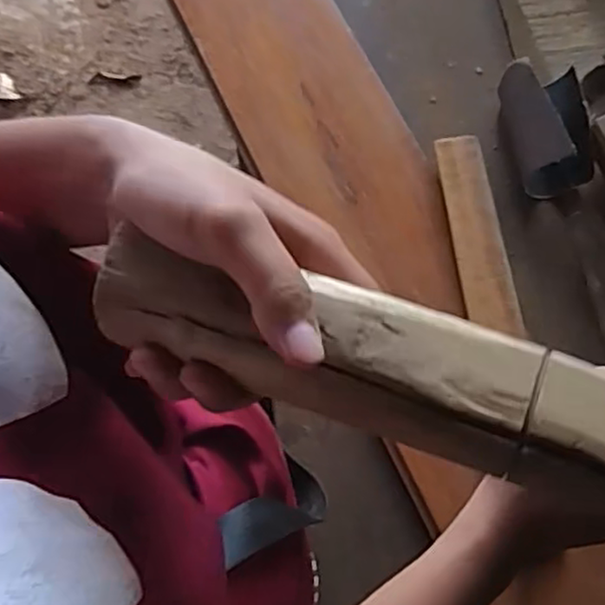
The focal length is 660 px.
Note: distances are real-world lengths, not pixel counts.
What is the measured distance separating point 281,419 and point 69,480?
0.266 metres

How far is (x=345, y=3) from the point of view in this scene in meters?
0.619

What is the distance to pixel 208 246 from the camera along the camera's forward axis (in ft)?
0.712

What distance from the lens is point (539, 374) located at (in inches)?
7.89

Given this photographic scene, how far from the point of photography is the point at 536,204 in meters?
0.537

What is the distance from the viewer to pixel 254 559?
0.334 m

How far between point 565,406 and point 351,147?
15.78 inches

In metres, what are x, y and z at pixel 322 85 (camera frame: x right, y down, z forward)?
(0.023, -0.190, 0.584)

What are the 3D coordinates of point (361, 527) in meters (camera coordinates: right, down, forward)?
(0.047, 0.161, 0.479)

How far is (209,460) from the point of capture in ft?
1.182

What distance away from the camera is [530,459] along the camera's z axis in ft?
0.651

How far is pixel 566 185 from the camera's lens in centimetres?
51.5

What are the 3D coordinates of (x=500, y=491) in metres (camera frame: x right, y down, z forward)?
(0.093, 0.087, 0.294)

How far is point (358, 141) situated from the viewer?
1.841 ft

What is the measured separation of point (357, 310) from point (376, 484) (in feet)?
0.995
